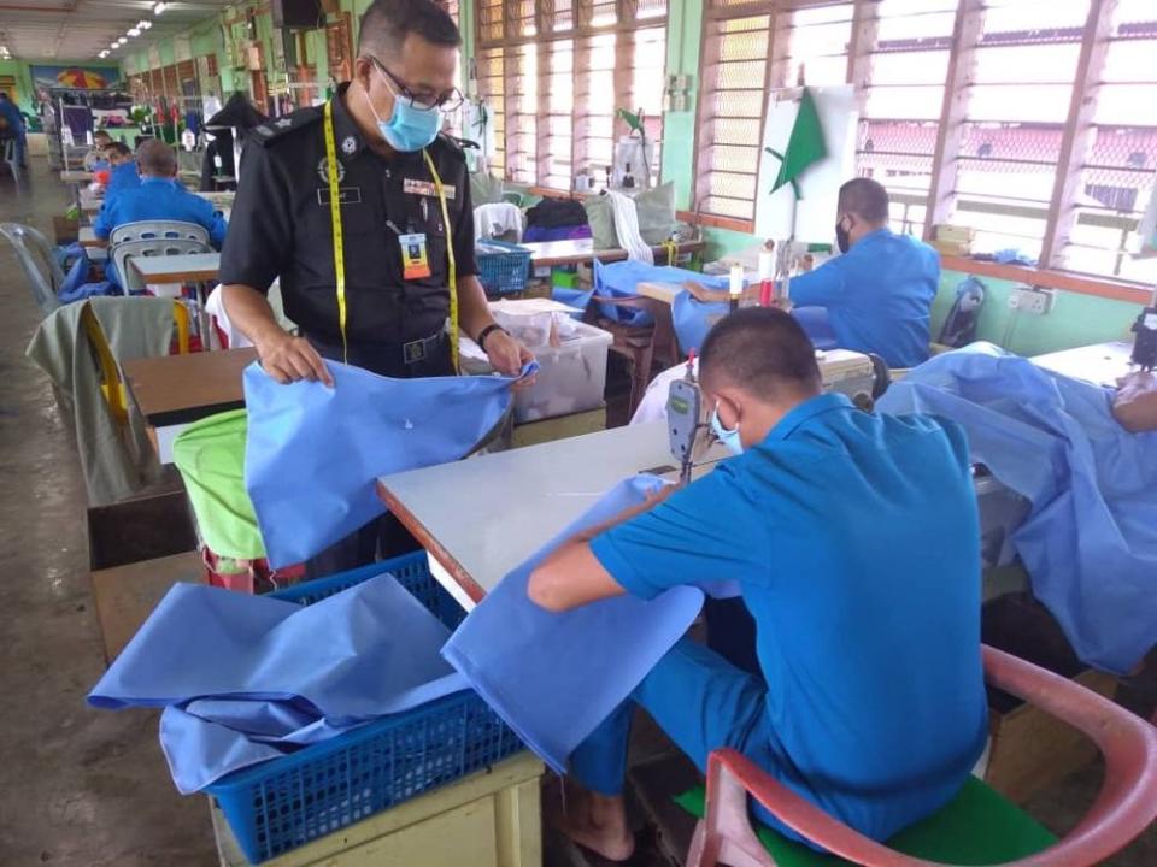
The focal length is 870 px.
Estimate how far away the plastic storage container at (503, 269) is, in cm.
430.9
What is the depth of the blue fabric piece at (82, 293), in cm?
479.7
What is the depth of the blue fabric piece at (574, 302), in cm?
477.3
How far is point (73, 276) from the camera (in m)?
4.96
